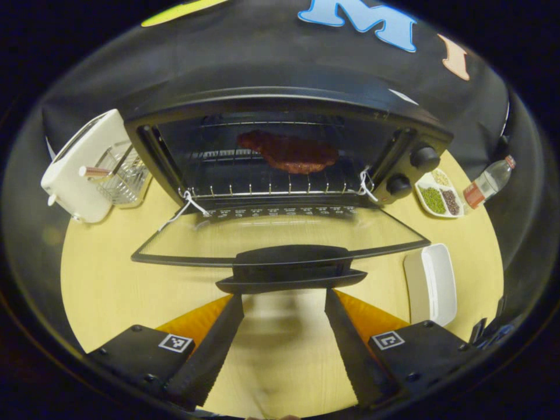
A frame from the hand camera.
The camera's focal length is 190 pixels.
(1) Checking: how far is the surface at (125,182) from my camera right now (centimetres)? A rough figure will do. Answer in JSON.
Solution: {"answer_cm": 24}
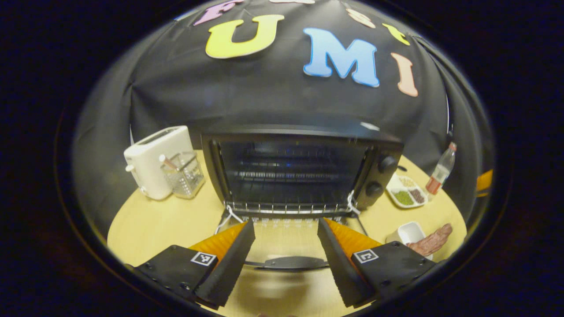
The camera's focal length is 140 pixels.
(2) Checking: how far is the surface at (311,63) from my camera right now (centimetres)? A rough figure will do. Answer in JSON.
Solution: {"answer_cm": 40}
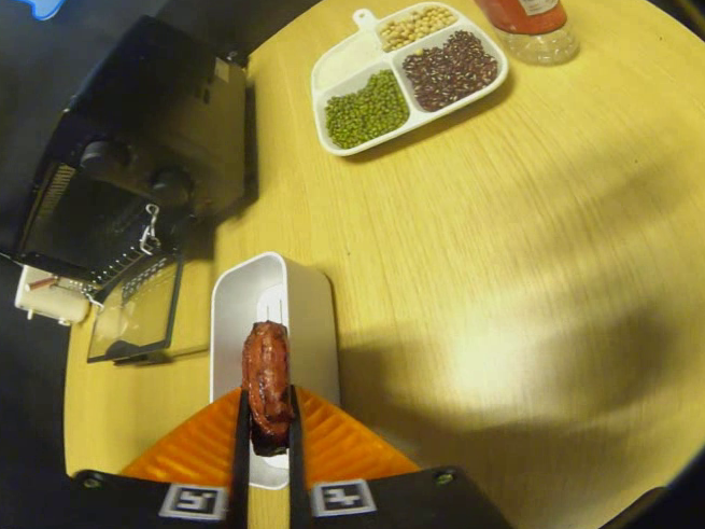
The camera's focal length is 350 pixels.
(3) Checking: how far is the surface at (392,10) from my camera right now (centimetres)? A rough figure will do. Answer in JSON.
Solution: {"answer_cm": 26}
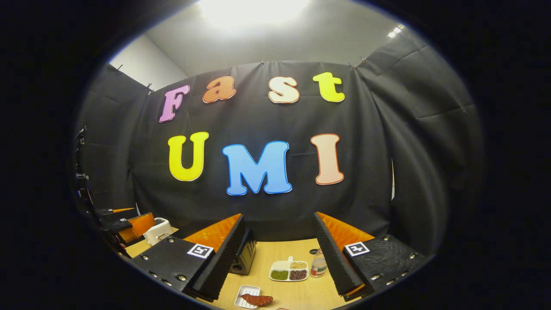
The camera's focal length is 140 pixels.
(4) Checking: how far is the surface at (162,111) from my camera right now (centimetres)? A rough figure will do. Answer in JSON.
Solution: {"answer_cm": 71}
